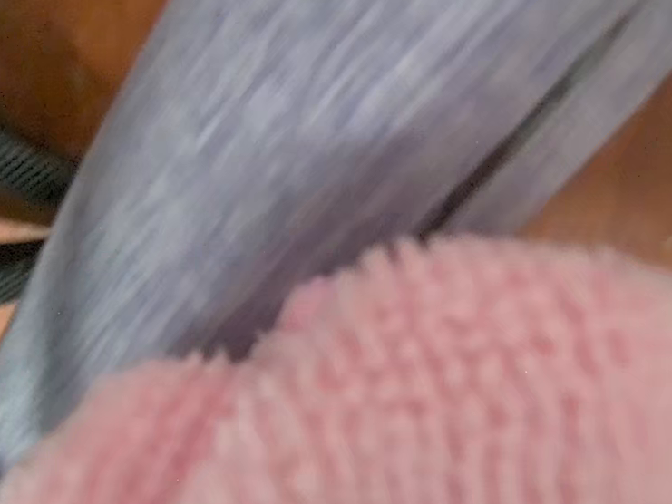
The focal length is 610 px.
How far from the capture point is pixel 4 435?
0.11 meters

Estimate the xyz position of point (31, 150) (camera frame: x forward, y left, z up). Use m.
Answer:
(0.105, 0.054, 0.016)

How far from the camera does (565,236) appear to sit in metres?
0.11

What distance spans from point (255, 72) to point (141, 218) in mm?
29

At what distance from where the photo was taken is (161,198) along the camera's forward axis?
9.1 cm

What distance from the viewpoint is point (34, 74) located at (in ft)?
0.39

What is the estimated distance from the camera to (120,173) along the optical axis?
0.10m

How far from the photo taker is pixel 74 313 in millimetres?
101

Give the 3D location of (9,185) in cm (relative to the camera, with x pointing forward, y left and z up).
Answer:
(10.7, 5.9, 1.1)

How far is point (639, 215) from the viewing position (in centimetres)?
10.8

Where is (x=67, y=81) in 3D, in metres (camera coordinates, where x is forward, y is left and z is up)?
(0.118, 0.053, 0.031)

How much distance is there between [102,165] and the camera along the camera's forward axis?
0.10 m

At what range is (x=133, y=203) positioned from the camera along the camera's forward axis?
94 mm
